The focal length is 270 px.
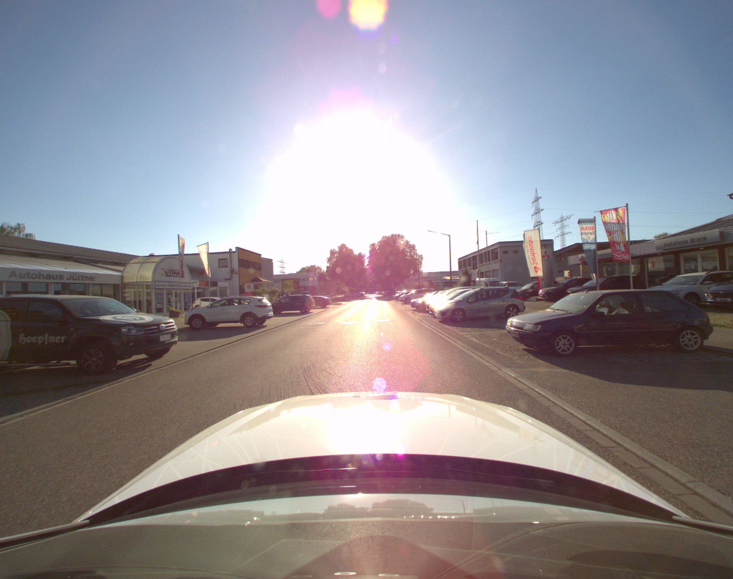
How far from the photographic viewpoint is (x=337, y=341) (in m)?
8.50

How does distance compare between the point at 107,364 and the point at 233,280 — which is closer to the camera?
the point at 107,364

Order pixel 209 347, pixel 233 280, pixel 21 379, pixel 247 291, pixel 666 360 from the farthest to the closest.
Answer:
pixel 233 280 > pixel 247 291 > pixel 209 347 > pixel 21 379 > pixel 666 360

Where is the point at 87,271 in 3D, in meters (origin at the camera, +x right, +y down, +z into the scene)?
(-20.51, -1.17, 19.82)

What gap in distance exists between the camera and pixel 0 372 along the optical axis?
263 inches

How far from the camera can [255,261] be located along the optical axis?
1820 inches

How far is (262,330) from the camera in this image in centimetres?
1309

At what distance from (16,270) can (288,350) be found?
61.1ft

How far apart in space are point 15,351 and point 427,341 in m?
9.92

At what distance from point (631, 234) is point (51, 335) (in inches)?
894

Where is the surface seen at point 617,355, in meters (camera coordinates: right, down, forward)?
(5.03, 1.36, 5.62)

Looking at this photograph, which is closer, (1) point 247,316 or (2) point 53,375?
(2) point 53,375

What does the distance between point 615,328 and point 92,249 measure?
4690 centimetres

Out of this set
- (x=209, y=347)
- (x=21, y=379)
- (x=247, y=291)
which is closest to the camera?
(x=21, y=379)

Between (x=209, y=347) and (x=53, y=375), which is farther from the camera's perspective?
(x=209, y=347)

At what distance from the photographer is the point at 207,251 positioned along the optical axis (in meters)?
24.8

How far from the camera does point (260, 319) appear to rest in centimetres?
1447

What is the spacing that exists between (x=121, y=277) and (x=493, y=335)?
85.5 feet

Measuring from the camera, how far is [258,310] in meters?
14.5

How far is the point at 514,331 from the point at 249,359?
650 centimetres

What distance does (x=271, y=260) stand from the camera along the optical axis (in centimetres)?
6212

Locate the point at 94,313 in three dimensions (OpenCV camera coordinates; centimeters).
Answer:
(-795, 72, 787)

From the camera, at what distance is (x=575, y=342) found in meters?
5.75
